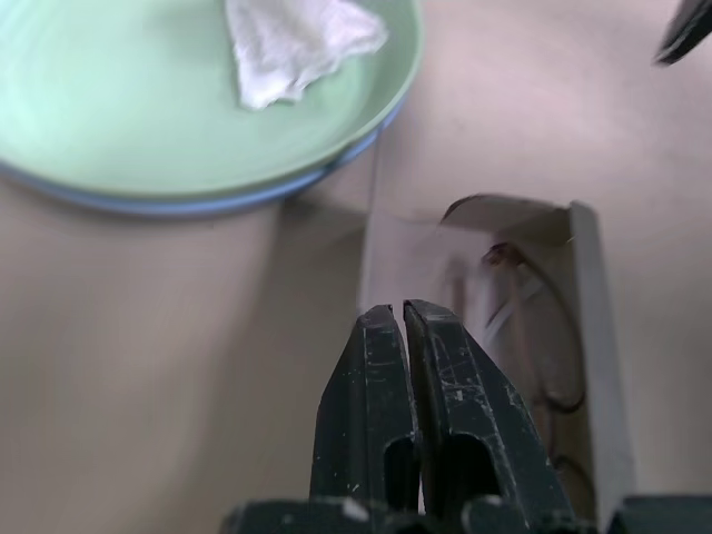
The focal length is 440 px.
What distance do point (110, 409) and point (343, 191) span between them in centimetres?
10.6

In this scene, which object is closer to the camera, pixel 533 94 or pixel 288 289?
pixel 288 289

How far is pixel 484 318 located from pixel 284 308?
65 mm

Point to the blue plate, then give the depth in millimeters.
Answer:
(167, 205), 129 millimeters

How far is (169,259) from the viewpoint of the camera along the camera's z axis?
0.147 m

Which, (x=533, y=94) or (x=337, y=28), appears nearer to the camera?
(x=337, y=28)

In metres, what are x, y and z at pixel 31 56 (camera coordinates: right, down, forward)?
(-0.125, -0.082, 0.167)

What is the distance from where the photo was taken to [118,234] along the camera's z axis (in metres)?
0.148

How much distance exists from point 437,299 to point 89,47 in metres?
0.169

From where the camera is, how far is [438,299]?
139 mm

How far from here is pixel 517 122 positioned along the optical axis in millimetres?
196

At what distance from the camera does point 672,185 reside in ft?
0.627

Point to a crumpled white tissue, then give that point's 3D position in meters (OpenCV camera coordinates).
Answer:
[294, 41], at (-0.023, -0.085, 0.162)

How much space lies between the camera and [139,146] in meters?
0.158

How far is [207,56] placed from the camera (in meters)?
0.178

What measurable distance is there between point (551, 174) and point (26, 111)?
8.08 inches

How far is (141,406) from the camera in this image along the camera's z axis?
128mm

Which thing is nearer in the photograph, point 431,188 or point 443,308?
point 443,308

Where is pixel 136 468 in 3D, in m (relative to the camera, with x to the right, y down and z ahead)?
(-0.062, 0.056, 0.122)
